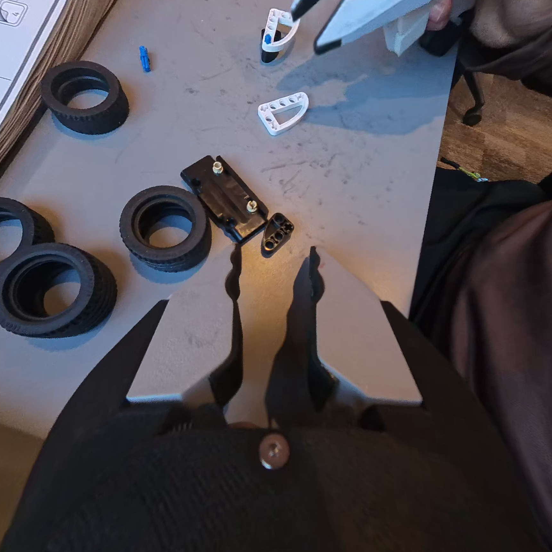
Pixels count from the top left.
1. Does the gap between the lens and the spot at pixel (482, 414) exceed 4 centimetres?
yes
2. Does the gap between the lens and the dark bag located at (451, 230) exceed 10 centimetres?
yes
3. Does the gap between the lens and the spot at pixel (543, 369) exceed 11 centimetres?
yes
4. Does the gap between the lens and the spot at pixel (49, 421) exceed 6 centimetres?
yes
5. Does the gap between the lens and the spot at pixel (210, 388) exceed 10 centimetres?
no
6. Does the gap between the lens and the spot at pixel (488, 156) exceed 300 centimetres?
no
